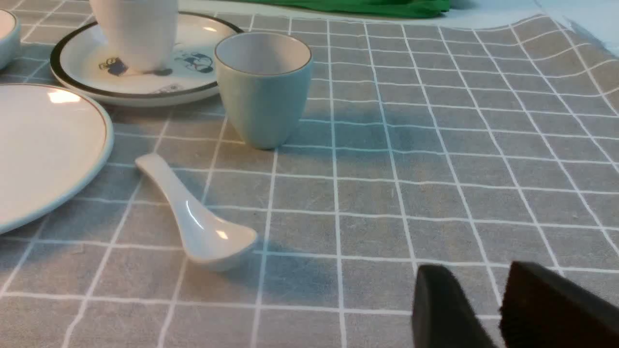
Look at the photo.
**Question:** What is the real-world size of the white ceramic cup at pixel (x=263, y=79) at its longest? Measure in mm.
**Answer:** about 94 mm

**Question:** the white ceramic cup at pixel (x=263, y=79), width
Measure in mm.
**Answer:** about 67 mm

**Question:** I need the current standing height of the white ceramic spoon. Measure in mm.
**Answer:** about 28 mm

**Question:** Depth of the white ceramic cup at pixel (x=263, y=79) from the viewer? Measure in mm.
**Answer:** about 309 mm

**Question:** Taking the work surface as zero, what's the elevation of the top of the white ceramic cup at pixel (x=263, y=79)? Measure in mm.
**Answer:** about 77 mm

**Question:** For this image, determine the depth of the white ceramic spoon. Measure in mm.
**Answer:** about 274 mm

